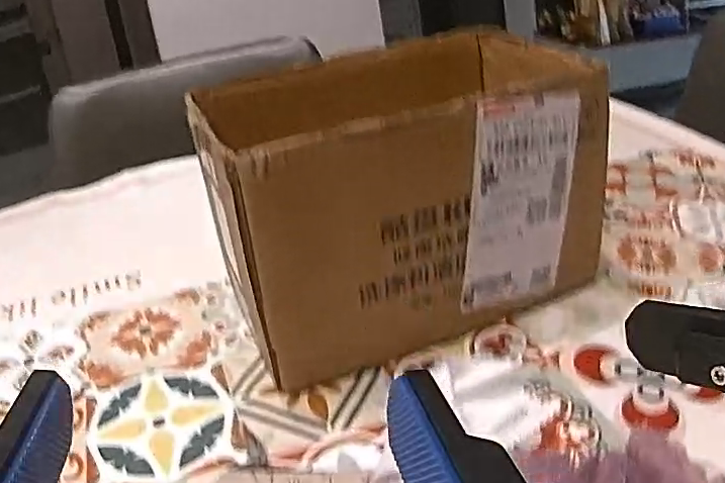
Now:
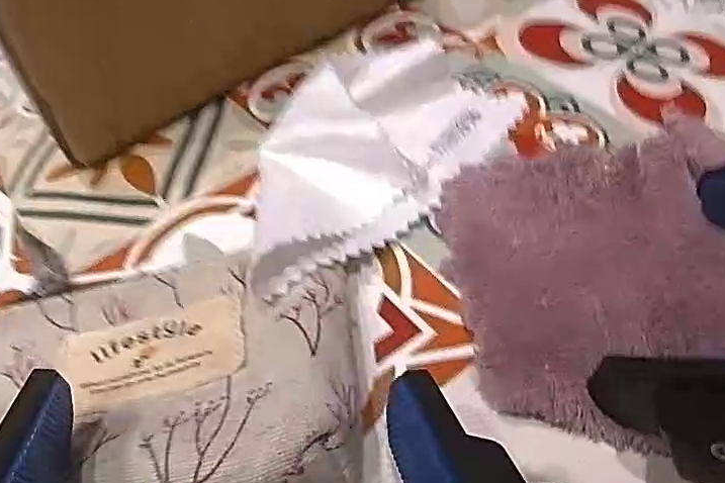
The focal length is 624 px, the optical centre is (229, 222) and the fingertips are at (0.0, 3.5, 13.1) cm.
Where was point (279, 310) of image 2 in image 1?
out of view
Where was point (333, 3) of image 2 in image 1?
[460, 318]
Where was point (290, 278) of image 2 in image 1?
out of view
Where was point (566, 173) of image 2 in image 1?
[570, 460]
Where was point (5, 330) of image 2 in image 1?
[227, 482]
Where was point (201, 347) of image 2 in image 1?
out of view
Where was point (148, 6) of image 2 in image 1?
[348, 310]
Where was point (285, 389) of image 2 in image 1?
out of view
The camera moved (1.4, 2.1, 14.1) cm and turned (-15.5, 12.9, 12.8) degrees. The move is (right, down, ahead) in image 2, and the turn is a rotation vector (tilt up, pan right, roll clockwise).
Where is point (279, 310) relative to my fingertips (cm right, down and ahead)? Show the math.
Match in image 1: out of view, so can't triangulate
Depth by eye ≈ 13.2 cm
Right of the camera = (x - centre x) · depth / focal length = (279 - 229) · 13.2 / 624 = 1.1 cm
Down from the camera = (y - centre y) · depth / focal length = (310 - 222) · 13.2 / 624 = 1.9 cm
Offset = (right, down, depth) - fingertips = (1.1, 1.9, 13.2) - (0.0, 3.5, 13.1) = (1.1, -1.6, 0.1) cm
Is that point where the fingertips would close? maybe
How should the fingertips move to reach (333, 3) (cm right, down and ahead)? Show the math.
Match in image 1: (460, 318)
Lens distortion: too large to triangulate
Depth by eye ≈ 22.7 cm
Right of the camera ≈ 4.0 cm
Down from the camera ≈ -8.4 cm
Offset = (right, down, depth) - fingertips = (4.0, -8.4, 22.7) - (0.0, 3.5, 13.1) = (4.0, -11.9, 9.6) cm
Is that point where the fingertips would close? no
